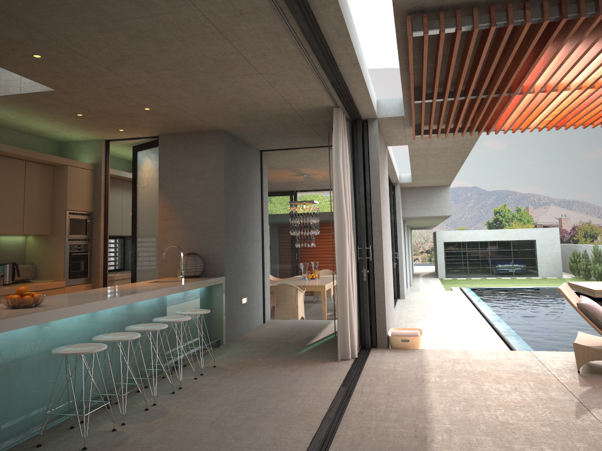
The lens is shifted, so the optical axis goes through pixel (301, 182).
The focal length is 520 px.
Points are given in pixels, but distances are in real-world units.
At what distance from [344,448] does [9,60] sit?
13.4 ft

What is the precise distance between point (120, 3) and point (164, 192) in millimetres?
4283

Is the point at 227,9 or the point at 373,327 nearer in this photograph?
the point at 227,9

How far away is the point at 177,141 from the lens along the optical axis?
748 centimetres

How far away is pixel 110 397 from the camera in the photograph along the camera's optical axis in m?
4.41

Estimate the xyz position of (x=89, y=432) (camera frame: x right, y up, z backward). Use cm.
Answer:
(-155, -183, -379)

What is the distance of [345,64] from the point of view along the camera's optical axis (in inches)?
188

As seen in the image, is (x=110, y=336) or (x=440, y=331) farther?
(x=440, y=331)

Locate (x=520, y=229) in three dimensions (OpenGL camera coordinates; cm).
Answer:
(1270, -278, -3006)

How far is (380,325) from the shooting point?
21.6 feet

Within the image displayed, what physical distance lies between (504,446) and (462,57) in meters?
2.98

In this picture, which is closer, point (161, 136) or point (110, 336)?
point (110, 336)

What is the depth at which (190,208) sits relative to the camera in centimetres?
733

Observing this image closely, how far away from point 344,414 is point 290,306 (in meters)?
5.84

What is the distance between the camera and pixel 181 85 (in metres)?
5.26

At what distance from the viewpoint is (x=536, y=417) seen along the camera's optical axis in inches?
154

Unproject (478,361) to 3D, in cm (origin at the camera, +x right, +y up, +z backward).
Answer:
(196, -198, -574)

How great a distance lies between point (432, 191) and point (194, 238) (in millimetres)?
10391

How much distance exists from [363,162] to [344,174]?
0.75m

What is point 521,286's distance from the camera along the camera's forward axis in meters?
24.1

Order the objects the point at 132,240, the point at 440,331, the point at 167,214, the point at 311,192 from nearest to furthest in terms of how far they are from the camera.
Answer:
1. the point at 167,214
2. the point at 132,240
3. the point at 440,331
4. the point at 311,192

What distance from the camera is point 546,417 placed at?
3.90m

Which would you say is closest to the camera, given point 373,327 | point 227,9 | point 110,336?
point 227,9
